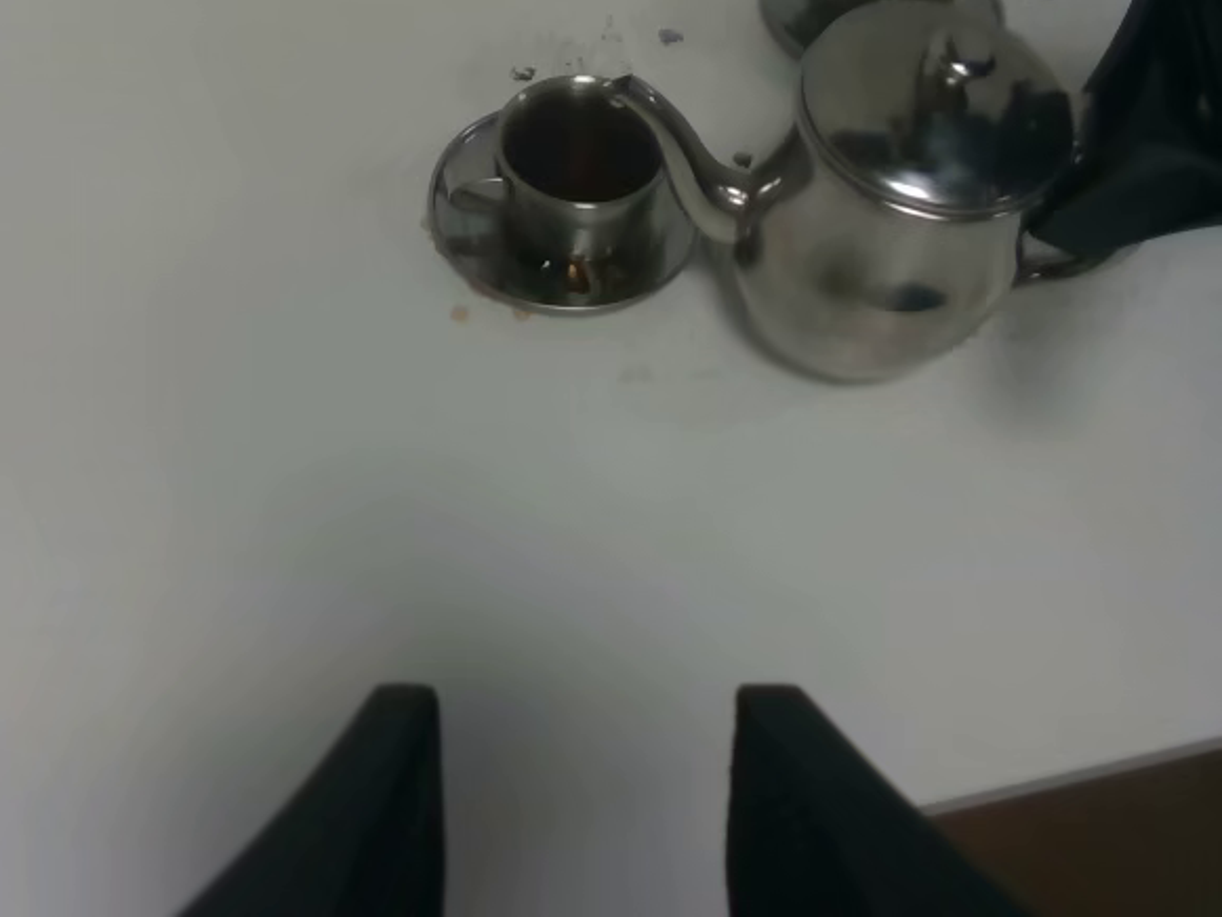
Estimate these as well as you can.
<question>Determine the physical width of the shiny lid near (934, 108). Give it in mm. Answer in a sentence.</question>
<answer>In reality, the shiny lid near (934, 108) is 73 millimeters wide.</answer>
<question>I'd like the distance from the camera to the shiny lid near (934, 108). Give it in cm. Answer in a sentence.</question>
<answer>The distance between the lens and the shiny lid near (934, 108) is 33.5 centimeters.</answer>
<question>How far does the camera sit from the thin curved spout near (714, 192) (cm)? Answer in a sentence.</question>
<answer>The thin curved spout near (714, 192) is at a depth of 39.5 centimeters.</answer>
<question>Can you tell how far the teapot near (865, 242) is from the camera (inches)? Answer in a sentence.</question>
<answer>The teapot near (865, 242) appears at a camera distance of 13.7 inches.</answer>
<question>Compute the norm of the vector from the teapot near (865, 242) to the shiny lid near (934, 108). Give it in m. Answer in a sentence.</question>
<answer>A straight line from the teapot near (865, 242) to the shiny lid near (934, 108) would be 0.039 meters long.</answer>
